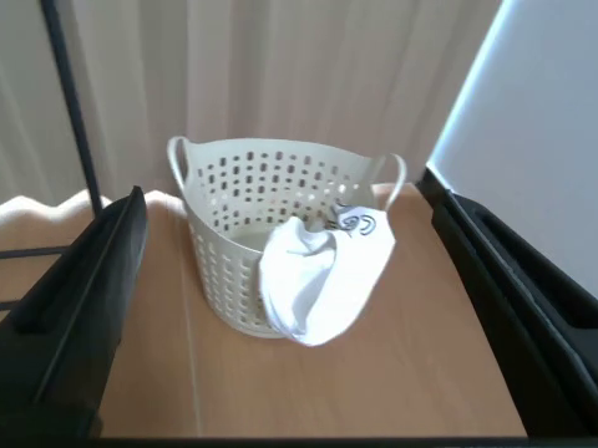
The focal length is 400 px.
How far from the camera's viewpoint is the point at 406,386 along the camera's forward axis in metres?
0.895

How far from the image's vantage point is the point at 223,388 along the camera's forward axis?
2.717 ft

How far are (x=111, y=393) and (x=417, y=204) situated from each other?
1.073 metres

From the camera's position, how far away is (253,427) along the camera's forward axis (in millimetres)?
780

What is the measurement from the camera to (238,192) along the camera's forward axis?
3.303 ft

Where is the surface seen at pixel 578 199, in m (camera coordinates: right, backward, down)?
(0.602, -0.926, -0.053)

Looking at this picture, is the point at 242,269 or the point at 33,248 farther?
the point at 33,248

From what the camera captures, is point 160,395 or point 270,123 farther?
point 270,123

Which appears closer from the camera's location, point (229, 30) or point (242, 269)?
point (242, 269)

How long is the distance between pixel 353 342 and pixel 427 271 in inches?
13.58

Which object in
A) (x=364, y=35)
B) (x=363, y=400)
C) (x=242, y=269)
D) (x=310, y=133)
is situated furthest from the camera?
(x=310, y=133)

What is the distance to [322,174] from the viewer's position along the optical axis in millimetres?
997

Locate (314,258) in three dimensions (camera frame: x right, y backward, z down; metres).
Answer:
(0.025, -0.680, 0.057)

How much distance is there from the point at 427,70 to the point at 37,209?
1153mm

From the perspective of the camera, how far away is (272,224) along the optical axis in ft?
3.668

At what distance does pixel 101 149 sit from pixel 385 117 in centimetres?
79.2

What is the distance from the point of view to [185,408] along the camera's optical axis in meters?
0.785

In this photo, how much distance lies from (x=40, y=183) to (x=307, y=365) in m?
0.819

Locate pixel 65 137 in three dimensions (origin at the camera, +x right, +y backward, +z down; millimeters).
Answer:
(-598, -990, -223)

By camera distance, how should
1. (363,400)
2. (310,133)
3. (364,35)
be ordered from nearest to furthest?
(363,400), (364,35), (310,133)

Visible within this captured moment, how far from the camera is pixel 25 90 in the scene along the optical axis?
0.860 meters

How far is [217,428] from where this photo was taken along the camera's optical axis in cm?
76.6

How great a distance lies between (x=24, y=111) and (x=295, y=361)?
2.769ft
